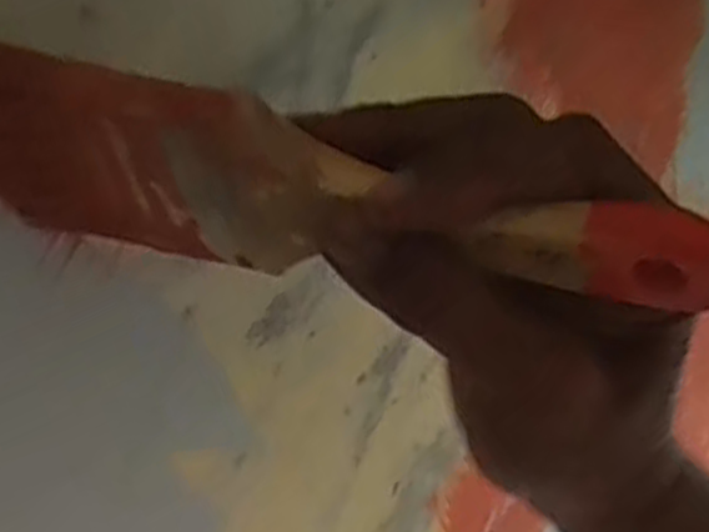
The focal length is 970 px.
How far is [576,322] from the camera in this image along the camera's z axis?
23.5 centimetres

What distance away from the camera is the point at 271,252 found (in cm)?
26.8

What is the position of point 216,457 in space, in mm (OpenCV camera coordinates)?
(-53, 74, 374)

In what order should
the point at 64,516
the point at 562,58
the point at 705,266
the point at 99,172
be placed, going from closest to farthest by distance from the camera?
the point at 705,266
the point at 99,172
the point at 64,516
the point at 562,58

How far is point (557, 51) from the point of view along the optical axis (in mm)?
435

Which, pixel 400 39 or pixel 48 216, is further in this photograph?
pixel 400 39

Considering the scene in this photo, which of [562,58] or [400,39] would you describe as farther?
[562,58]

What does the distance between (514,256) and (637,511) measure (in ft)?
0.297

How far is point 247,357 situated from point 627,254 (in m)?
0.182

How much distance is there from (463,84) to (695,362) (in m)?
0.384

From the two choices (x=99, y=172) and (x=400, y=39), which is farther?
(x=400, y=39)

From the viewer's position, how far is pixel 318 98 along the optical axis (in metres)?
0.341

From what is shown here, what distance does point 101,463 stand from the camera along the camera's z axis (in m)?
0.343

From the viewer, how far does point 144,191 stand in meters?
0.261

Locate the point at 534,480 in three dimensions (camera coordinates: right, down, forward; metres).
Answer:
(0.050, 0.059, 0.266)

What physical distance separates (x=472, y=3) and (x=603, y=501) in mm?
207

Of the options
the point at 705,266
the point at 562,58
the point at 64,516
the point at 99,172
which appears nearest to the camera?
the point at 705,266

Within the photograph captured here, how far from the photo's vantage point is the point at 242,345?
0.363 m

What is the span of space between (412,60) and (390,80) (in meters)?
0.013

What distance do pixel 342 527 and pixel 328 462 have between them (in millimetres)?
41

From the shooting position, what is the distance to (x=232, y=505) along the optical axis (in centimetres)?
38.7

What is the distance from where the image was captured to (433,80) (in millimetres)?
380

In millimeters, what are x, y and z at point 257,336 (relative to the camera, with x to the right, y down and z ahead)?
(-36, 27, 366)
